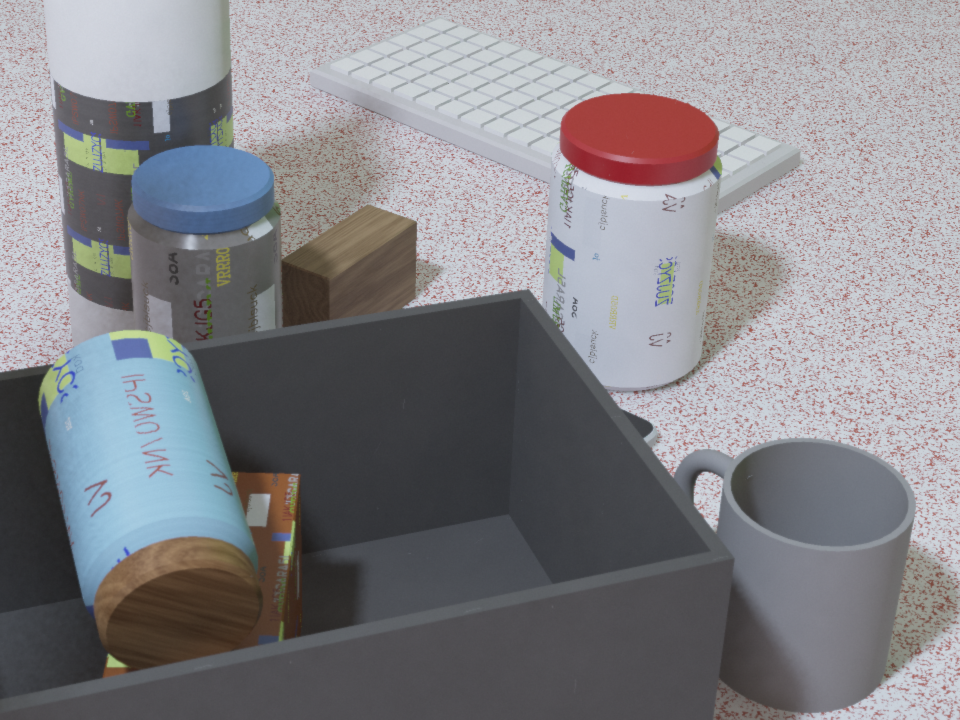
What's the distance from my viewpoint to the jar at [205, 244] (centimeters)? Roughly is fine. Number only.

90

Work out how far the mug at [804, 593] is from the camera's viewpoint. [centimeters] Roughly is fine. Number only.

79

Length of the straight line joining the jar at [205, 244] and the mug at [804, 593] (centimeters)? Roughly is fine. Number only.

32

